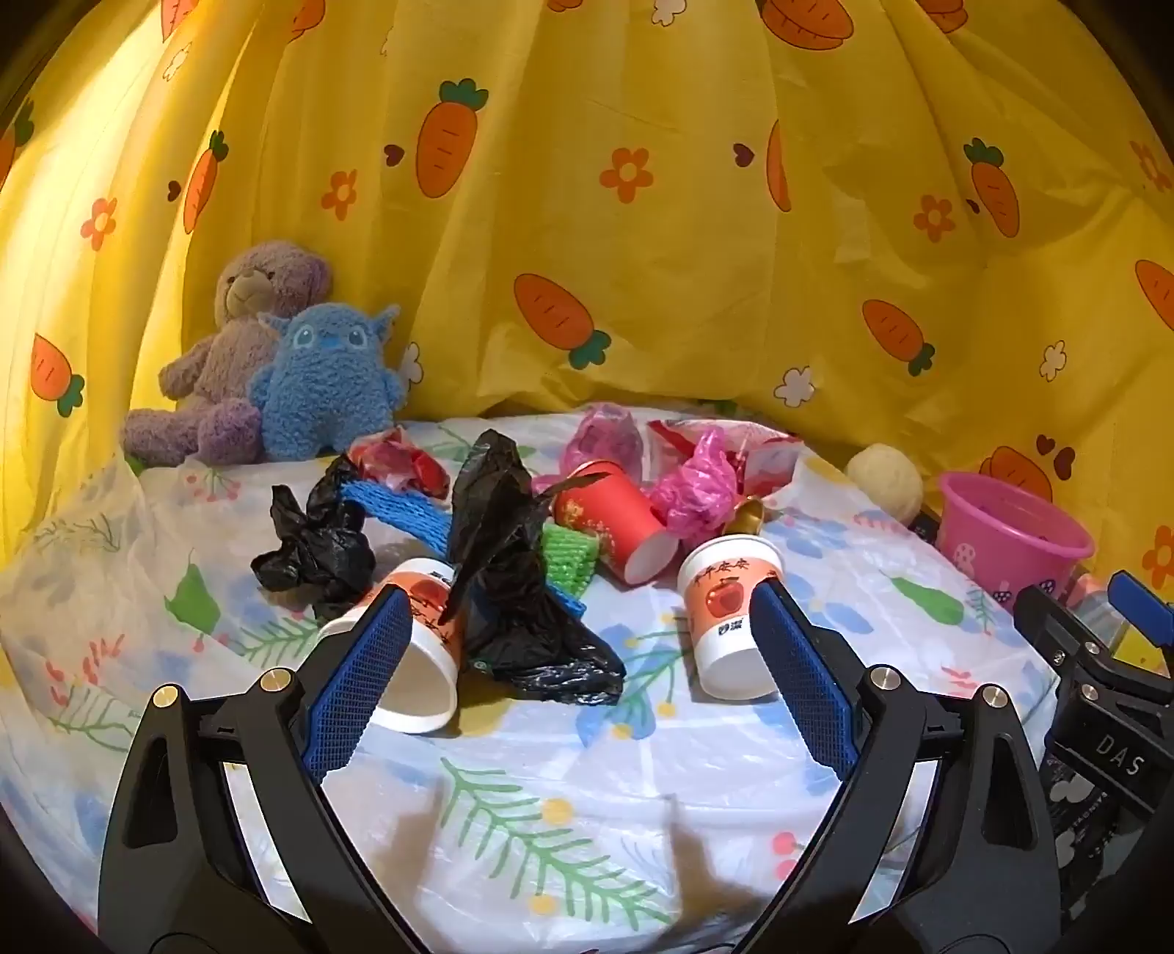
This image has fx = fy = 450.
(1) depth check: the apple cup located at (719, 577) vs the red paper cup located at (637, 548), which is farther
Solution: red paper cup
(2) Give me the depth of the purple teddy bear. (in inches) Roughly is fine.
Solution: 19
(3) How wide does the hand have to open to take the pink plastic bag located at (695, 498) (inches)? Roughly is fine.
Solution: 2
